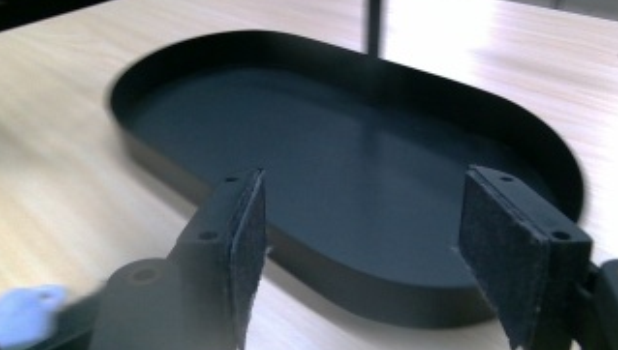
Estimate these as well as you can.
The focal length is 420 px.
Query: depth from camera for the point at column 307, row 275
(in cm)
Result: 18
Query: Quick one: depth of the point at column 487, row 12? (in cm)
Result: 44
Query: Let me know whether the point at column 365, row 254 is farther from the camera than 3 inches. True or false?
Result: True
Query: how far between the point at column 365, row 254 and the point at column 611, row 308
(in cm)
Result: 14
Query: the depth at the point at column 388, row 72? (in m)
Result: 0.28
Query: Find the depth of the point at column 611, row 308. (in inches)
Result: 2
